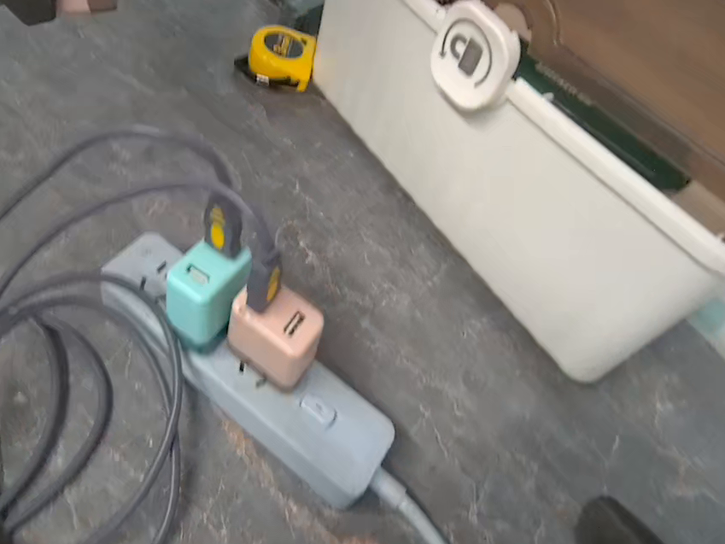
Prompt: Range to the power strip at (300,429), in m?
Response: About 0.281 metres.

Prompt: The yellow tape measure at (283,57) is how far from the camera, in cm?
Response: Approximately 47.6 centimetres.

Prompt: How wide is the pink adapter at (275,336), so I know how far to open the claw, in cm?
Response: 4.5 centimetres

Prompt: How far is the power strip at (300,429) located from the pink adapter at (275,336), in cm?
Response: approx 5.3 centimetres

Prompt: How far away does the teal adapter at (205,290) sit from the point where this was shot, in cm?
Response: 26.4 centimetres from the camera.

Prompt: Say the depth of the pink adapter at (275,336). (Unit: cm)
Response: About 25.9 centimetres.

